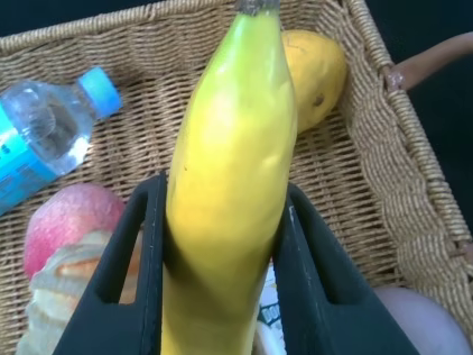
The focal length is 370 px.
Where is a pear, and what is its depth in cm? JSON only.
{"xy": [316, 70], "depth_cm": 22.3}
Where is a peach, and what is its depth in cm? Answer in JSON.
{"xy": [73, 225], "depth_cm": 19.7}
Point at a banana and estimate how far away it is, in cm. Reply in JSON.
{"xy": [230, 169], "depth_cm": 9.3}
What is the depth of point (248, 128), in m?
0.09
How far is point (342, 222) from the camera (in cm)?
25.9
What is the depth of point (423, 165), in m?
0.20
